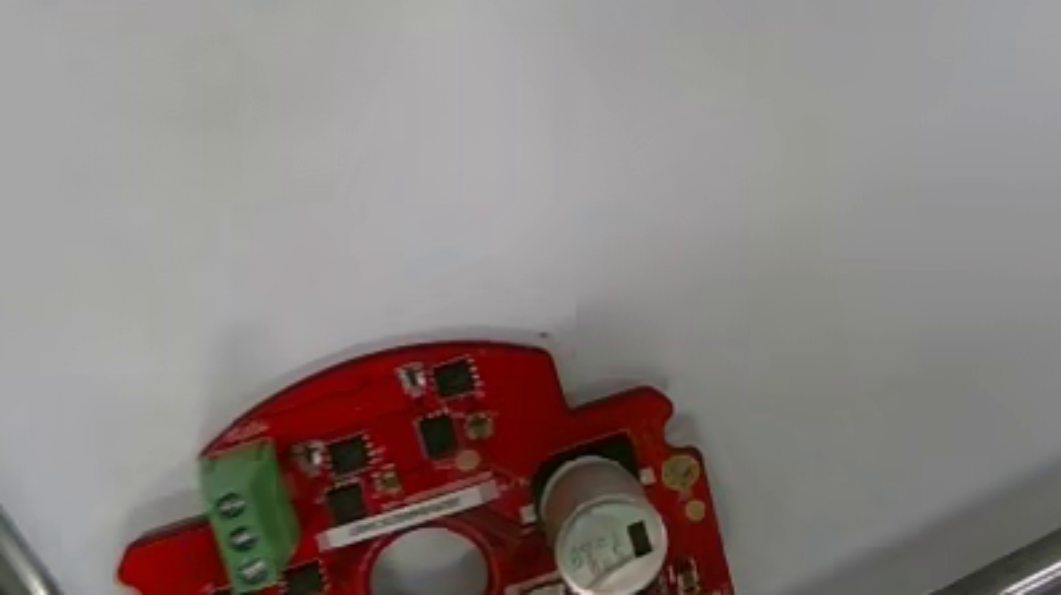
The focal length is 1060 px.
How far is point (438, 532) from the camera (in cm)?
15.9
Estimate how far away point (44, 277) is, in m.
0.142
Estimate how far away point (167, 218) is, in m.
0.143
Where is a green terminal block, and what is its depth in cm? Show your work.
Location: (253, 521)
Edges: (232, 452), (272, 582)
Apparent size = √((272 - 232)² + (582 - 452)²) = 136 px
Physical size ≈ 1.9 cm
Distance from the camera = focal length × physical size / apparent size = 1060 × 1.9 / 136 = 14.8 cm
